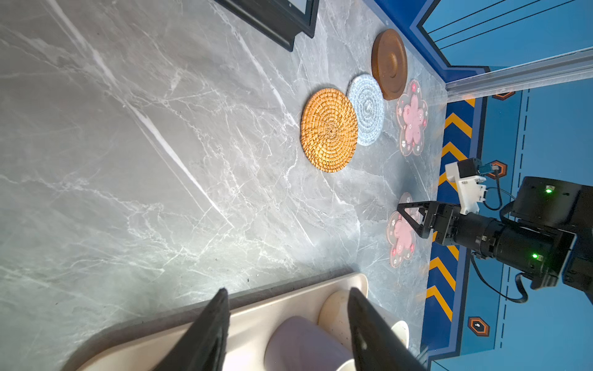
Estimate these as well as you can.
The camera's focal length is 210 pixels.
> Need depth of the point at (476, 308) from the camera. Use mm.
Estimated at 562 millimetres.
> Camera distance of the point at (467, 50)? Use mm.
477 millimetres or so.
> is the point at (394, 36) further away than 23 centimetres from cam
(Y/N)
Y.
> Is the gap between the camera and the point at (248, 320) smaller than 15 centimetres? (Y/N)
N.
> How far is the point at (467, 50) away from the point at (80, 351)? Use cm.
76.5 centimetres or so.
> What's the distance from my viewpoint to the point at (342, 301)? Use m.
It's 0.297 metres away.
